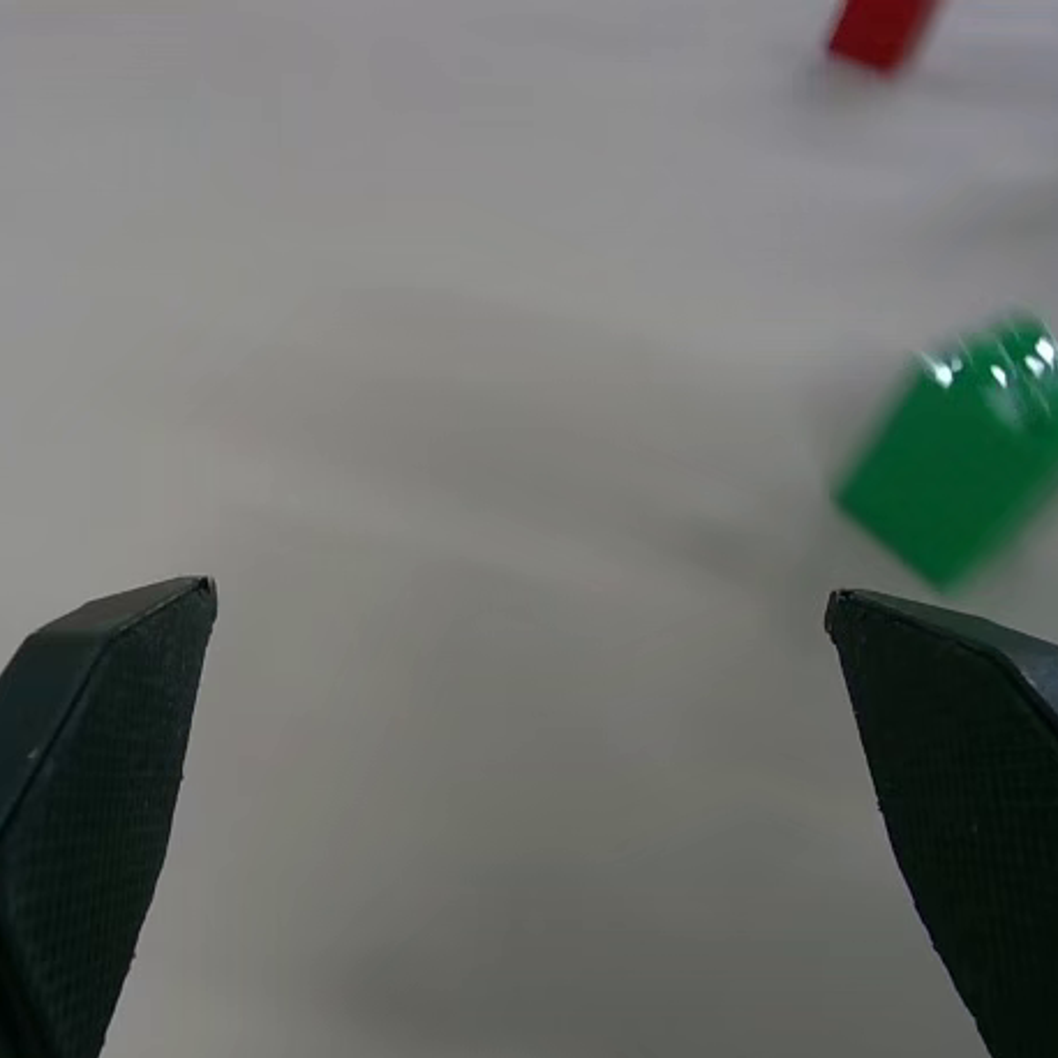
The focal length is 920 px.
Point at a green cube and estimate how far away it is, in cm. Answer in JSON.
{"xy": [980, 451], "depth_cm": 17.0}
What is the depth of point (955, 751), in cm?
7.7
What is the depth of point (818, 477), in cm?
19.5
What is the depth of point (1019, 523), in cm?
17.2
